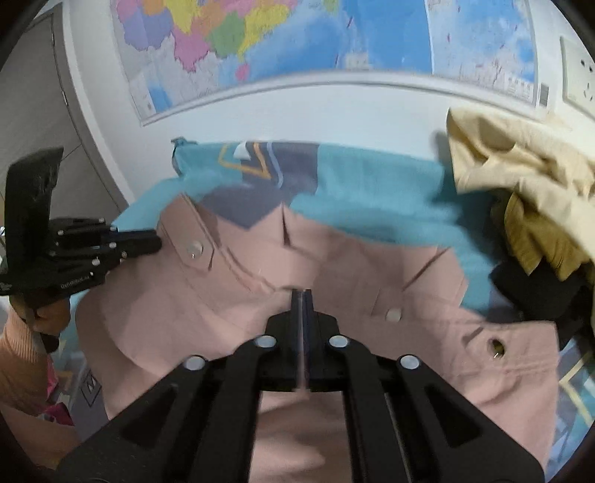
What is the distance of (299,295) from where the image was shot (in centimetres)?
11.3

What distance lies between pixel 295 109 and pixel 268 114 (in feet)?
0.171

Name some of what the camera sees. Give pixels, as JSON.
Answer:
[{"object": "pink garment", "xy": [222, 297]}, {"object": "orange sleeve", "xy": [22, 352]}]

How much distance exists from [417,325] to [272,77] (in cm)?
35.0

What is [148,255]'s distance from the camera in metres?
0.180

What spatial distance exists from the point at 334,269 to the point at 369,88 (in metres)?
0.220

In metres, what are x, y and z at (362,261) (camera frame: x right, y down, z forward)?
(0.052, 0.019, 0.192)

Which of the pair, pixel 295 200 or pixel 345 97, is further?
pixel 295 200

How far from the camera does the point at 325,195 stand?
1.041 ft

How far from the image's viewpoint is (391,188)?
0.287 metres

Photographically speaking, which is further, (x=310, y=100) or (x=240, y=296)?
(x=310, y=100)

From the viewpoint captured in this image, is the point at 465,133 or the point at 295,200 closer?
the point at 465,133

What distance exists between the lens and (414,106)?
0.215 metres

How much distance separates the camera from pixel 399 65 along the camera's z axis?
18.5 centimetres

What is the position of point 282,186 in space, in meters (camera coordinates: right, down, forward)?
(-0.031, -0.085, 0.363)

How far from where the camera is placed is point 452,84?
16.8cm

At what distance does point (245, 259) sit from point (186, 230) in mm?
60

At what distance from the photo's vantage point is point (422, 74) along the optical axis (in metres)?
0.179
